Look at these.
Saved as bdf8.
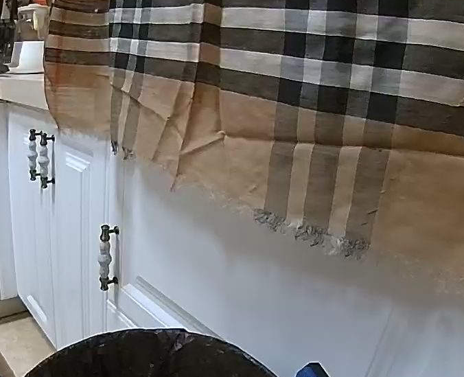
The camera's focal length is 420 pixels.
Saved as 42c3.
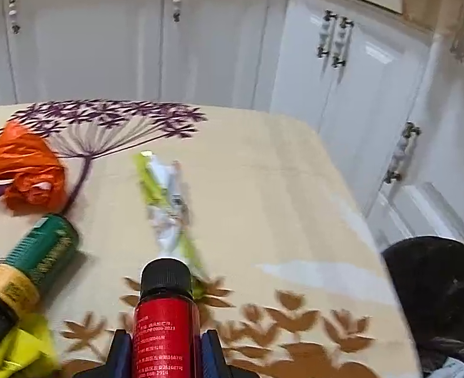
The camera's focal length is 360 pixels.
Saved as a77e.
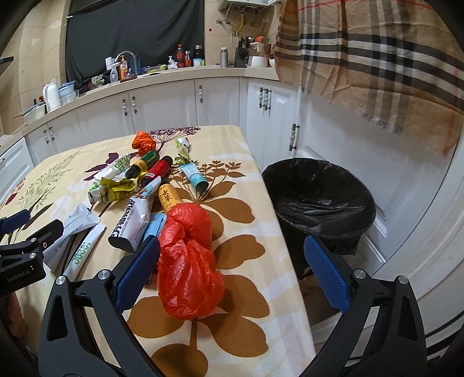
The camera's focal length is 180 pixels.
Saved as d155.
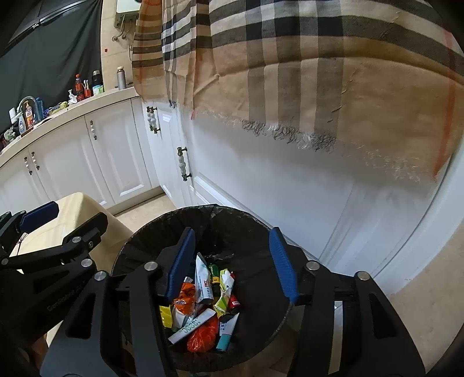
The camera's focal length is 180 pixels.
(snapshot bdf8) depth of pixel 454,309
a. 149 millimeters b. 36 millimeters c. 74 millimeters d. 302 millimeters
d. 302 millimeters

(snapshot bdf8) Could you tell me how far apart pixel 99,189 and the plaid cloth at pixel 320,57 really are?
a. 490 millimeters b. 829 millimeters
a. 490 millimeters

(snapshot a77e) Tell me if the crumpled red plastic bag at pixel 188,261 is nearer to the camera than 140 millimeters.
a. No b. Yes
b. Yes

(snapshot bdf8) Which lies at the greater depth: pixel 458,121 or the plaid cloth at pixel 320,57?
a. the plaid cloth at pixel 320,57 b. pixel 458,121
a. the plaid cloth at pixel 320,57

